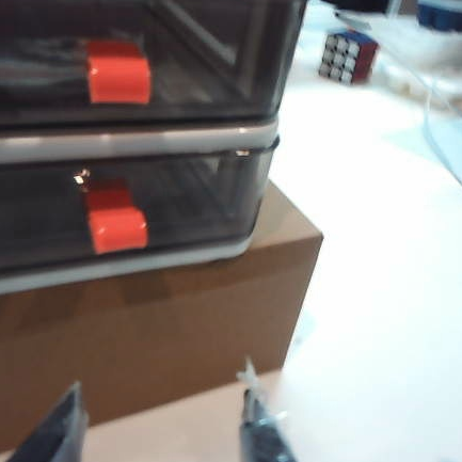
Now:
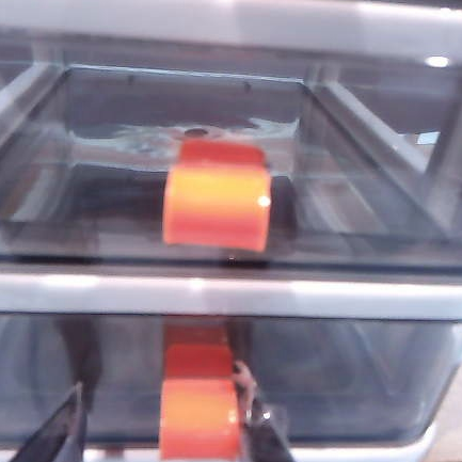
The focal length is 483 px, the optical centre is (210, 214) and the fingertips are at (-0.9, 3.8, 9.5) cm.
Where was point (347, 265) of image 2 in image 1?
[195, 118]
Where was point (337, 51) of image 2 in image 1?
out of view
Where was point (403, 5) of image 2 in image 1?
out of view
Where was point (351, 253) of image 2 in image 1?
[196, 110]
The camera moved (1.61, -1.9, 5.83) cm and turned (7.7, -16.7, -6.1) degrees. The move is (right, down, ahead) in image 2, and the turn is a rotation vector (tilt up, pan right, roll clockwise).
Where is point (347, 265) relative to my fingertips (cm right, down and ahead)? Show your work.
In image 1: (195, 118)
Lens distortion: small
Corrected for the turn = (195, 118) rotated by (-7.7, 16.7, 6.1) degrees = (345, 189)
Shift in y = 189 − 265 = -76 px
Pixels from centre = 189 − 214 = -25 px
Depth = (focal length × move down − pixels from centre × move ahead) ÷ shift = (483 × (-1.9) − (-25) × 5.83) ÷ (-76) = (-917.7 − (-145.75)) ÷ (-76) = -771.95 ÷ (-76) = 10.2 cm
Right of the camera = (x − centre x) × depth ÷ focal length = (347 − 210) × 10.2 ÷ 483 = 2.9 cm
Down from the camera = (y − centre y) × depth ÷ focal length = (265 − 214) × 10.2 ÷ 483 = 1.1 cm
Offset = (right, down, depth) − fingertips = (2.9, 1.1, 10.2) − (-0.9, 3.8, 9.5) = (3.8, -2.7, 0.7) cm
Is that point where the fingertips would close? no
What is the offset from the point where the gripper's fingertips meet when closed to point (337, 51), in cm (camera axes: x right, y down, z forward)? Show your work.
In image 1: out of view, so can't triangulate
Depth by eye ≈ 7.9 cm
Right of the camera = (x − centre x) × depth ÷ focal length = (337 − 210) × 7.9 ÷ 483 = 2.1 cm
Down from the camera = (y − centre y) × depth ÷ focal length = (51 − 214) × 7.9 ÷ 483 = -2.7 cm
Offset = (right, down, depth) − fingertips = (2.1, -2.7, 7.9) − (-0.9, 3.8, 9.5) = (3.0, -6.5, -1.6) cm
Is that point where the fingertips would close? no
